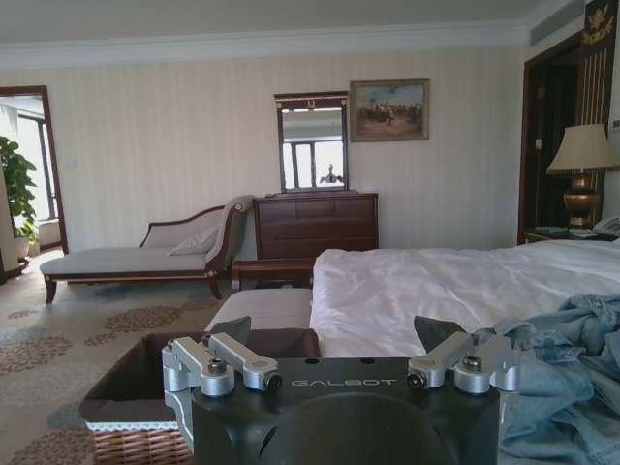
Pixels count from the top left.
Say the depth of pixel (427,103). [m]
3.927 m
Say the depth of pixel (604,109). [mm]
2797 mm
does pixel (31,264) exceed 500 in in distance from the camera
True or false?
false
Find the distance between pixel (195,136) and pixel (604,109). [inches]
141.1 in
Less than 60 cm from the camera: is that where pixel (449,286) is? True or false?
false
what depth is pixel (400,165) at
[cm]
403.0 cm
